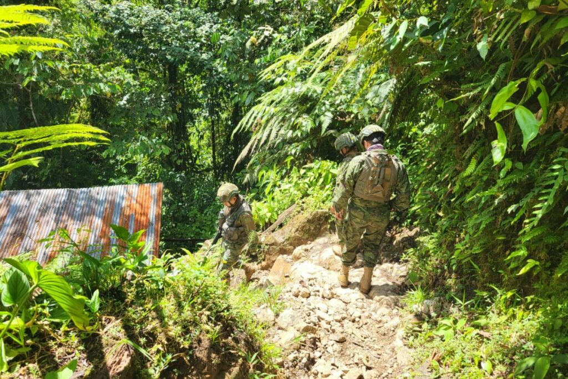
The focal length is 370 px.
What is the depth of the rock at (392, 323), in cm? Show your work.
Endpoints: (384, 327), (399, 317)
Physical span ≈ 18.7 cm
Apparent span = √((399 - 384)² + (327 - 317)²) = 18 px
Depth = focal length × physical span / apparent span = 370 × 18.7 / 18 = 384.4 cm
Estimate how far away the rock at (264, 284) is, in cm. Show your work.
Endpoints: (257, 286), (274, 284)
Physical span ≈ 23.0 cm
Apparent span = √((274 - 257)² + (286 - 284)²) = 17 px
Depth = focal length × physical span / apparent span = 370 × 23.0 / 17 = 500.6 cm
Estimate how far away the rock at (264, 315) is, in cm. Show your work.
Endpoints: (253, 314), (275, 314)
Physical span ≈ 21.2 cm
Apparent span = 275 - 253 = 22 px
Depth = focal length × physical span / apparent span = 370 × 21.2 / 22 = 356.5 cm
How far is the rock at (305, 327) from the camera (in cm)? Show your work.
Endpoints: (294, 327), (316, 328)
Physical span ≈ 21.1 cm
Apparent span = √((316 - 294)² + (328 - 327)²) = 22 px
Depth = focal length × physical span / apparent span = 370 × 21.1 / 22 = 354.9 cm
